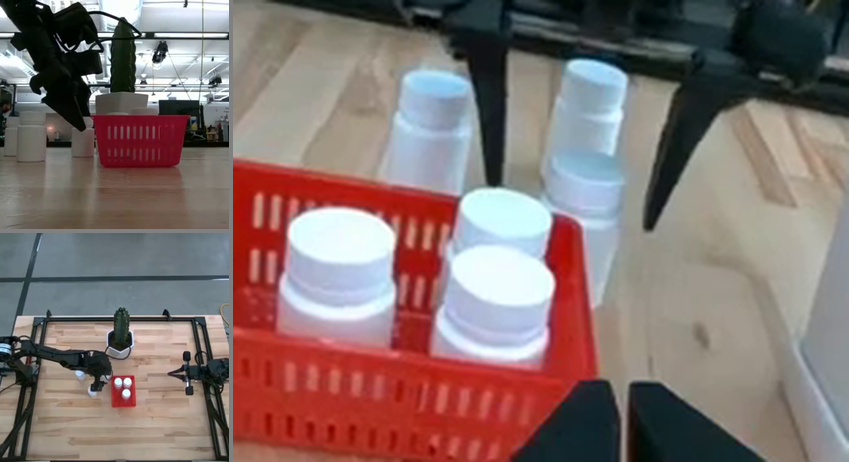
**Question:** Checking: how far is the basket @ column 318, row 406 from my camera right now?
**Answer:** 0.296 meters

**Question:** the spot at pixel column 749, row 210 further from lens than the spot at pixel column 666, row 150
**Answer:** yes

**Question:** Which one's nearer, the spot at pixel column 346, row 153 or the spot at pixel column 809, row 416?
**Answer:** the spot at pixel column 809, row 416

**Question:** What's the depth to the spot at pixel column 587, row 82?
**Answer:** 0.499 meters

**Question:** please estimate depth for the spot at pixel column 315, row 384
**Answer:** 0.289 meters

